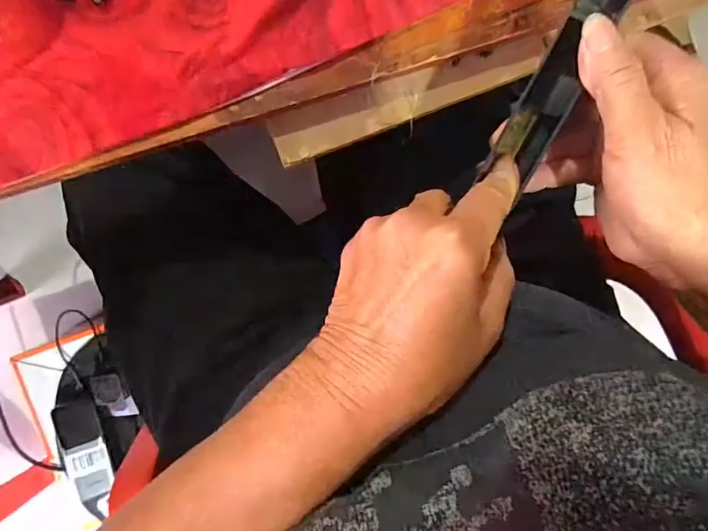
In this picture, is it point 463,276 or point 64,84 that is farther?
point 64,84

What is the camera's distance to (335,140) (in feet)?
1.010

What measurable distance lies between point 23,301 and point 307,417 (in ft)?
2.448

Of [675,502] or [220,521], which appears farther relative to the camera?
[220,521]

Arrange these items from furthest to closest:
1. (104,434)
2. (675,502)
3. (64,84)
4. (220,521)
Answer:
(104,434)
(64,84)
(220,521)
(675,502)

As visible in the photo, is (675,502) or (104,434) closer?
(675,502)

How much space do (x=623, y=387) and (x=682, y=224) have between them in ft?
0.251

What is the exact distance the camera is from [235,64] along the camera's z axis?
26.9 centimetres

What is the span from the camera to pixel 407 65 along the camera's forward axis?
11.48 inches

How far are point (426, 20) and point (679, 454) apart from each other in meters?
0.260

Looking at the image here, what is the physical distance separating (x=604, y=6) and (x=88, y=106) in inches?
11.25

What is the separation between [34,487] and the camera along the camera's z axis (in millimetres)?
663

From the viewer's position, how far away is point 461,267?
7.40 inches

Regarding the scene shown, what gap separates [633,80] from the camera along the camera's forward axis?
0.680 feet

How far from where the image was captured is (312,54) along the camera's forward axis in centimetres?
27.8

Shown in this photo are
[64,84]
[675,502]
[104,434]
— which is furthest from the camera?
[104,434]

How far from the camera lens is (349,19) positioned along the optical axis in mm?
279

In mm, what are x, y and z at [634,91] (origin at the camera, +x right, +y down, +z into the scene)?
(123, -77, 206)

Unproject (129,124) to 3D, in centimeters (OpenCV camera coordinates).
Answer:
(-13.5, -8.5, 26.7)

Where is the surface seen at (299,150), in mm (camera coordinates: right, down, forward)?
(-37, -77, 301)

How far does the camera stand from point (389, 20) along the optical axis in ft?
0.931

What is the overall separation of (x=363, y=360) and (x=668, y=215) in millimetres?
147

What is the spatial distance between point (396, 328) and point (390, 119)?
0.171m
